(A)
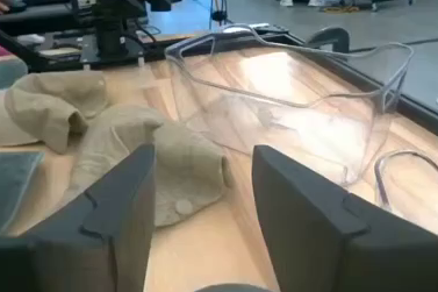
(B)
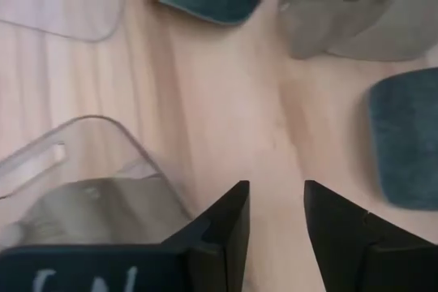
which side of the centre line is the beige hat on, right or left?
right
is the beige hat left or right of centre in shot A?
left
